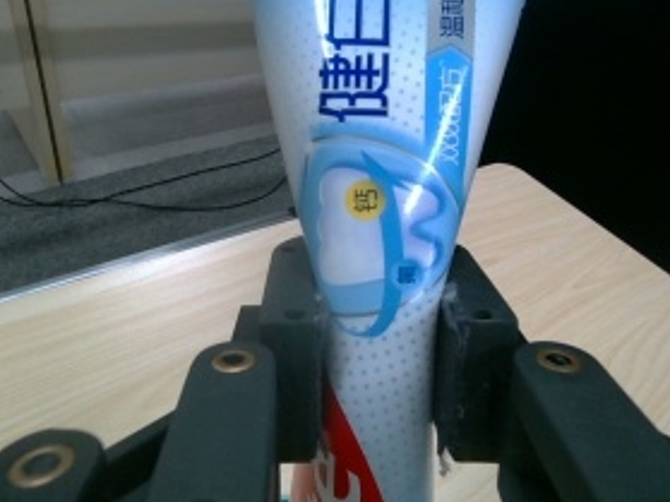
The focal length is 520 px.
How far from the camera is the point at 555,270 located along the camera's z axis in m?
0.462

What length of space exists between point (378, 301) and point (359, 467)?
0.095ft

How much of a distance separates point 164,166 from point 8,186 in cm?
43.4

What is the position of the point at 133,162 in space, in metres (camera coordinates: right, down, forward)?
(-0.626, -0.275, 1.589)

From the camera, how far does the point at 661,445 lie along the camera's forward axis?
59 mm

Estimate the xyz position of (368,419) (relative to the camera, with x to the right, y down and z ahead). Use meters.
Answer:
(0.005, 0.028, 0.087)

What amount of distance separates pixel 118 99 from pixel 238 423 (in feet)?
6.086

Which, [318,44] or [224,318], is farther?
[224,318]

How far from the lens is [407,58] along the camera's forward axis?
3.01 inches

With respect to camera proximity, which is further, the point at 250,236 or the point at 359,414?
the point at 250,236

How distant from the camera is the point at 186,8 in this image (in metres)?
1.366

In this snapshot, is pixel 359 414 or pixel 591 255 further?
pixel 591 255

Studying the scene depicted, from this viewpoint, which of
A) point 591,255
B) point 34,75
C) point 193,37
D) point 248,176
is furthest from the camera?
point 248,176

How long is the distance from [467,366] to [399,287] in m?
0.016

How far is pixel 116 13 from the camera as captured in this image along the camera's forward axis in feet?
4.138

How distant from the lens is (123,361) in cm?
31.5

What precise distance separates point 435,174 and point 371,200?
11 millimetres

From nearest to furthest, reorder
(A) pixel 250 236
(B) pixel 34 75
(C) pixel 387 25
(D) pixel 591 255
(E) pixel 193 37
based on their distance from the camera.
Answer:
(C) pixel 387 25 < (A) pixel 250 236 < (D) pixel 591 255 < (B) pixel 34 75 < (E) pixel 193 37

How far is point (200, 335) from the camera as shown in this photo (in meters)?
0.339

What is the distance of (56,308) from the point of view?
333 mm

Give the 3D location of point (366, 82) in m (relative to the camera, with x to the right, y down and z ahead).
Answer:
(0.005, -0.025, 0.077)

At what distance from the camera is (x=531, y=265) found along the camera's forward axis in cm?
46.2
